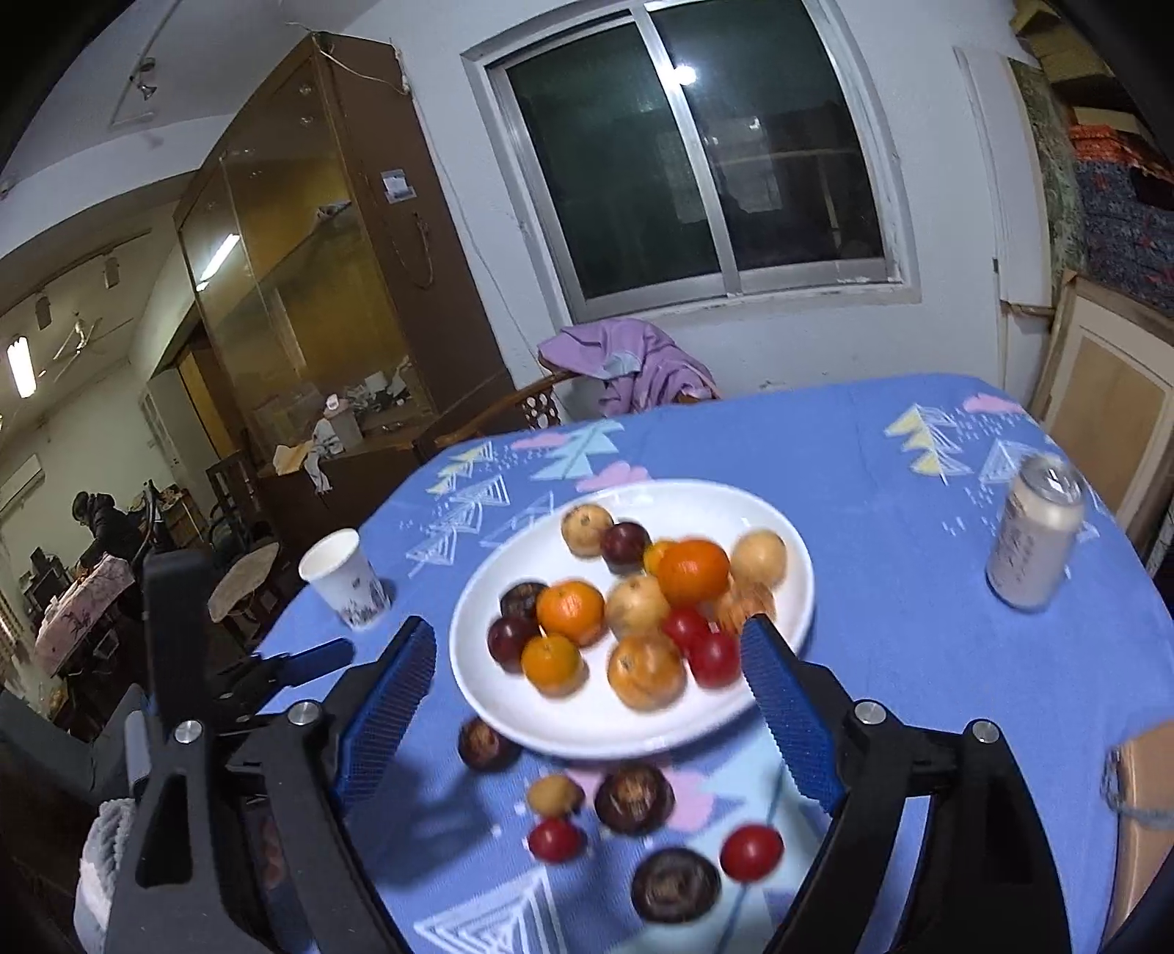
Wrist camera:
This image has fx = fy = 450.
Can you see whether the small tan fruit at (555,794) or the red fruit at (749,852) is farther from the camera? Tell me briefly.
The farther one is the small tan fruit.

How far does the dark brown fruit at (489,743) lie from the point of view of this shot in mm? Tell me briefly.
The camera is 239 mm from the dark brown fruit at (489,743).

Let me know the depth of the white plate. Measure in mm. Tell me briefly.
Approximately 394 mm.

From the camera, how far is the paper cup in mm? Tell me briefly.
It's roughly 367 mm from the lens.

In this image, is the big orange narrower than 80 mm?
Yes.

